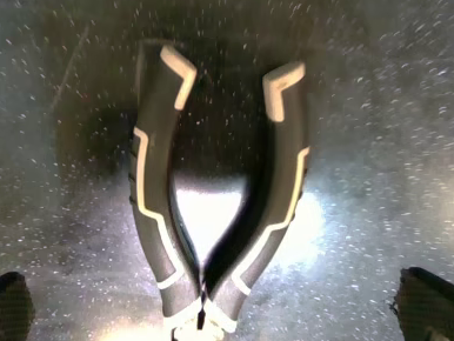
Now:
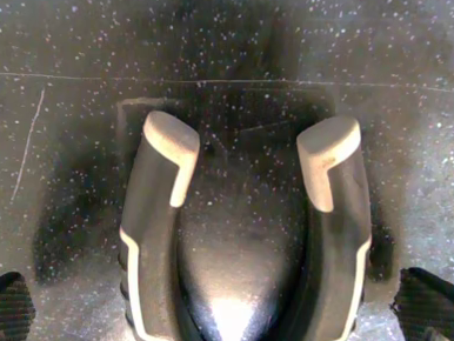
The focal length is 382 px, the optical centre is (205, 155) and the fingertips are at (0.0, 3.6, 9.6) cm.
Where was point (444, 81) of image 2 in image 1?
[363, 48]
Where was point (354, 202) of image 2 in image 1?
[298, 118]
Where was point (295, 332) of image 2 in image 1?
[252, 222]
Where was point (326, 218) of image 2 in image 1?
[278, 128]
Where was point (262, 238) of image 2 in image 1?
[234, 154]
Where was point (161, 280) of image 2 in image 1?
[162, 165]
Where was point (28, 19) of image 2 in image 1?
out of view
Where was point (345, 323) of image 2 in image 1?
[287, 211]
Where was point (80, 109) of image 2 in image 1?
[112, 43]
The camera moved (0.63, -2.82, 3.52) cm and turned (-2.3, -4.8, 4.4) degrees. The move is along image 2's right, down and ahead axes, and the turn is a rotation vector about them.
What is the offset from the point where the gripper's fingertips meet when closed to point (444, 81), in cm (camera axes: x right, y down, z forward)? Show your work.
Same point in image 1: (363, 48)
Lens distortion: small
With the camera's turn undone = (363, 48) rotated by (2.3, 4.8, -4.4) degrees = (394, 13)
Shift in y = 13 - 81 = -68 px
Pixels from centre = 13 - 155 = -142 px
Depth = (focal length × move down - pixels from centre × move ahead) / shift = (382 × (-2.82) - (-142) × 3.52) / (-68) = (-1077.24 - (-499.84)) / (-68) = -577.4 / (-68) = 8.5 cm
Right of the camera = (x - centre x) × depth / focal length = (444 - 205) × 8.5 / 382 = 5.3 cm
Down from the camera = (y - centre y) × depth / focal length = (81 - 155) × 8.5 / 382 = -1.6 cm
From the fingertips = (right, down, depth) - fingertips = (5.3, -1.6, 8.5) - (0.0, 3.6, 9.6) = (5.3, -5.2, -1.1) cm
Is that point where the fingertips would close? no
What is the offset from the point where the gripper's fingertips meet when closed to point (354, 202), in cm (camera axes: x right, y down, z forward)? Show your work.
Same point in image 1: (298, 118)
Lens distortion: small
With the camera's turn undone = (298, 118) rotated by (2.3, 4.8, -4.4) degrees = (329, 93)
Shift in y = 93 - 202 = -109 px
Pixels from centre = 93 - 155 = -62 px
Depth = (focal length × move down - pixels from centre × move ahead) / shift = (382 × (-2.82) - (-62) × 3.52) / (-109) = (-1077.24 - (-218.24)) / (-109) = -859 / (-109) = 7.9 cm
Right of the camera = (x - centre x) × depth / focal length = (354 - 205) × 7.9 / 382 = 3.1 cm
Down from the camera = (y - centre y) × depth / focal length = (202 - 155) × 7.9 / 382 = 1.0 cm
From the fingertips = (right, down, depth) - fingertips = (3.1, 1.0, 7.9) - (0.0, 3.6, 9.6) = (3.1, -2.6, -1.7) cm
Is that point where the fingertips would close? no
